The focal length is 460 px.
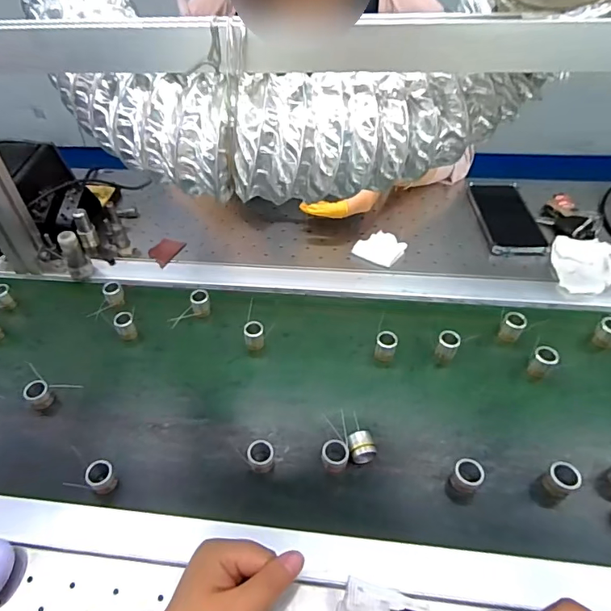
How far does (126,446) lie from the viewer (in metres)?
0.459

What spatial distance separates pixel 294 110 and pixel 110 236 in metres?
0.450

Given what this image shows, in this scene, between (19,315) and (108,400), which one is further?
(19,315)

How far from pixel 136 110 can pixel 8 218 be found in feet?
1.266

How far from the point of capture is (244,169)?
0.278 metres

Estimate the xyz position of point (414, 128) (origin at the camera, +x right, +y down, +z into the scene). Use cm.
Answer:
(6.7, -11.1, 29.4)

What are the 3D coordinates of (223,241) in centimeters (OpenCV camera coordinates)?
(-12.4, -9.5, 67.4)

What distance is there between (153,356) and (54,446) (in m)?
0.145

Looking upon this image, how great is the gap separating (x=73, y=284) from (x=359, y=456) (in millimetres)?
447

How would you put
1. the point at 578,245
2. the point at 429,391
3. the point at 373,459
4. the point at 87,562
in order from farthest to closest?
1. the point at 578,245
2. the point at 429,391
3. the point at 373,459
4. the point at 87,562

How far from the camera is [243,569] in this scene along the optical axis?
323 millimetres

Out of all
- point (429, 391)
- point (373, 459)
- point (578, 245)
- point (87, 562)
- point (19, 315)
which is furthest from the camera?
point (578, 245)

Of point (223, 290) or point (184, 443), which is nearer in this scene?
point (184, 443)

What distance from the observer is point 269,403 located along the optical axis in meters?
0.505

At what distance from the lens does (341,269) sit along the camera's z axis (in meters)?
0.640

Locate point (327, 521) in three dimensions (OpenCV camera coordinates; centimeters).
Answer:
(1.9, 20.0, 42.8)

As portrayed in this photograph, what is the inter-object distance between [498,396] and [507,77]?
0.353 meters

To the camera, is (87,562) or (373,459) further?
(373,459)

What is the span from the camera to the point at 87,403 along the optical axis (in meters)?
0.496

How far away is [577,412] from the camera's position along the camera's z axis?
52.1cm

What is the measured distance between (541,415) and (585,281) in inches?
8.37

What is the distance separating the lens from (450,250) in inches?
26.73

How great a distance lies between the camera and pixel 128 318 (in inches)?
21.31
